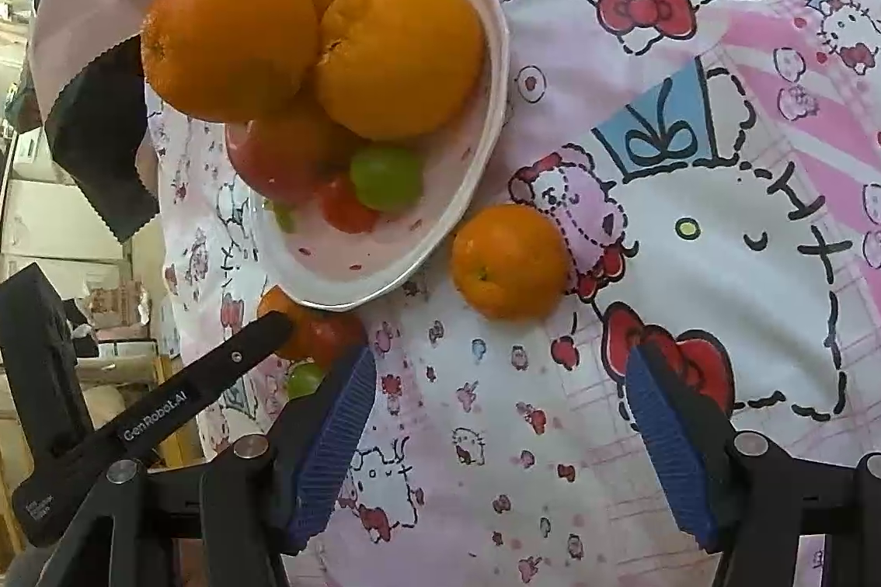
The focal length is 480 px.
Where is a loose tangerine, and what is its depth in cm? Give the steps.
Pixel: (510, 261)
Endpoints: (461, 224), (559, 301)
Span in pixels = sqrt((559 - 461)^2 + (301 - 224)^2) = 125 px
Real span: about 4.6 cm
Distance from the camera = focal length * real span / span in pixels = 480 * 4.6 / 125 = 17.7 cm
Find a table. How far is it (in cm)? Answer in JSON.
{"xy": [869, 148], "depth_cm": 12.0}
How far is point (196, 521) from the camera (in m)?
0.060
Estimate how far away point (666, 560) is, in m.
0.132
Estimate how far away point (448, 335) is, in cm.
21.0
